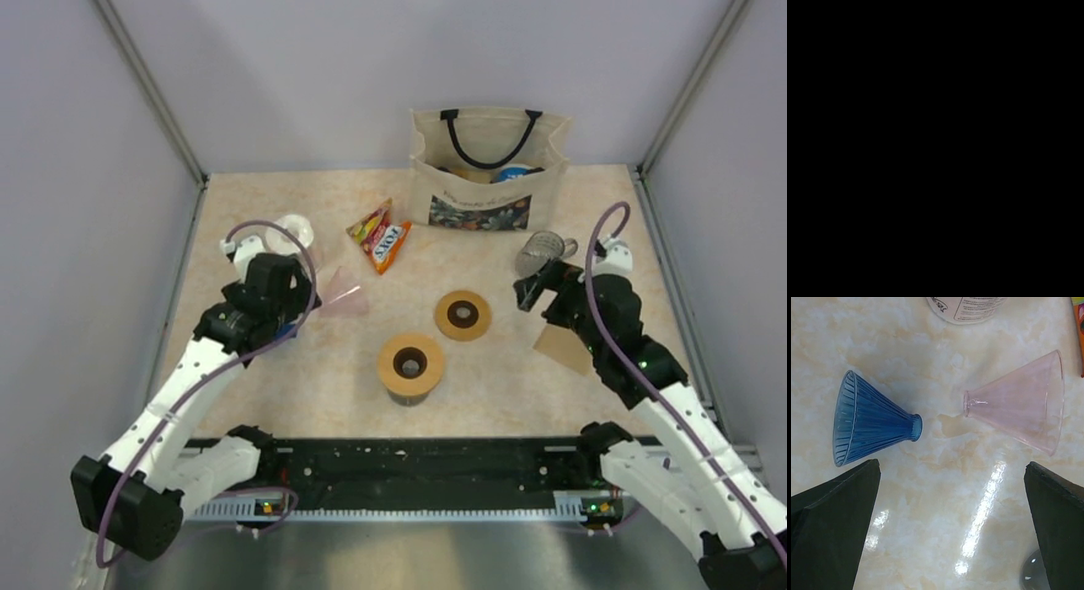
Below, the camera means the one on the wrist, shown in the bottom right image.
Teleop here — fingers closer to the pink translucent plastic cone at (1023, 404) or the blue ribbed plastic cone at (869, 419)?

blue ribbed plastic cone

